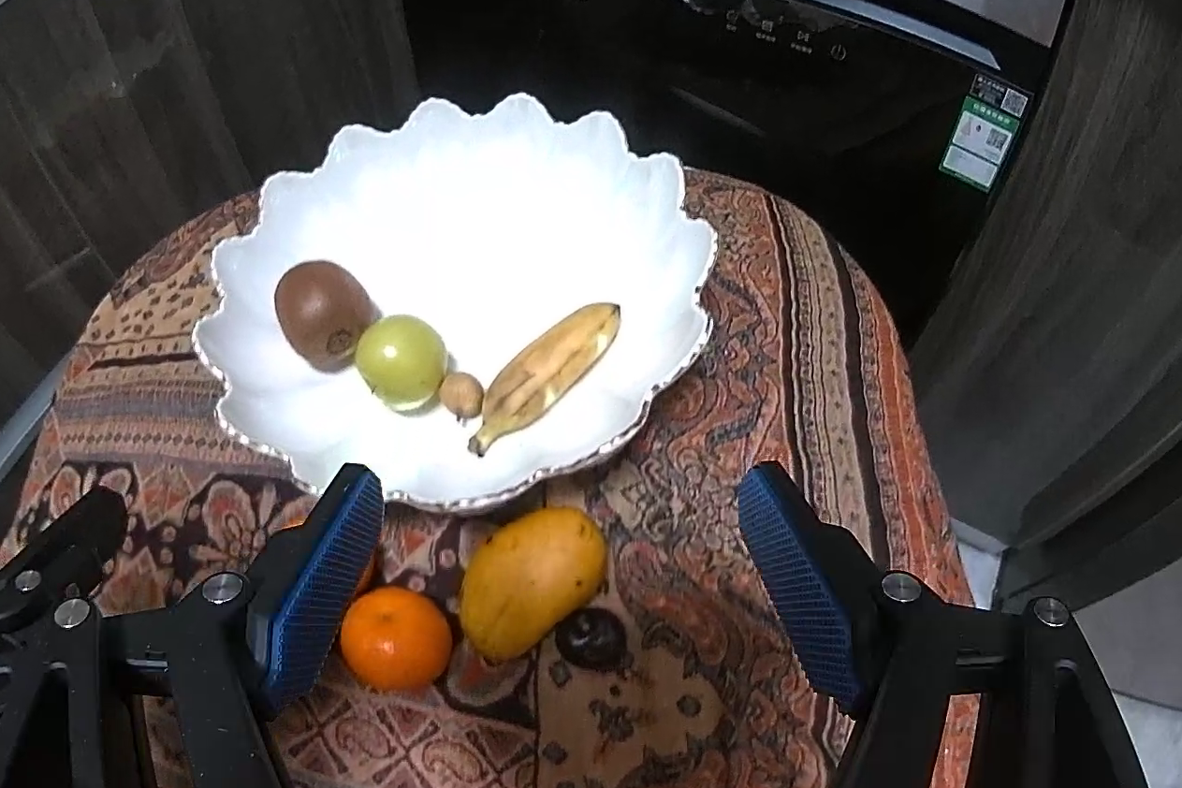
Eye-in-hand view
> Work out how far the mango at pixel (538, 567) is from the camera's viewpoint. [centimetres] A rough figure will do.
It's about 22 centimetres away.
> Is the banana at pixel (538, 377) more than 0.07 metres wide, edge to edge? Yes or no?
no
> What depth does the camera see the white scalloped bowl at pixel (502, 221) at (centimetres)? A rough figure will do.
Somewhere near 38 centimetres.
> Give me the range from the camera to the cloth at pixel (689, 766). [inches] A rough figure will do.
7 inches, roughly.
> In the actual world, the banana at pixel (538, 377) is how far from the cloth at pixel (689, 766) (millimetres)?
They're about 198 millimetres apart.
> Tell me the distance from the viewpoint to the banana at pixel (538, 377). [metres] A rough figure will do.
Somewhere near 0.28 metres.
